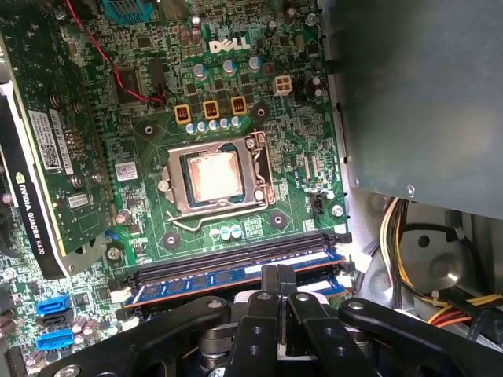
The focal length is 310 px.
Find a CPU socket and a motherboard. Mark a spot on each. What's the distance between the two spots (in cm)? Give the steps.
CPU socket: at (215, 178), depth ~ 20.6 cm
Motherboard: at (189, 148), depth ~ 20.4 cm
Difference across the image ~ 2.6 cm
Depth difference = 20.6 - 20.4 = 0.2 cm
Total distance = sqrt(difference across the image**2 + depth difference**2) = sqrt(2.6**2 + 0.2**2) = 2.6 cm
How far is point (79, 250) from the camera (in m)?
0.156
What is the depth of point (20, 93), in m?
0.128
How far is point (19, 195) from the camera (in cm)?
13.4
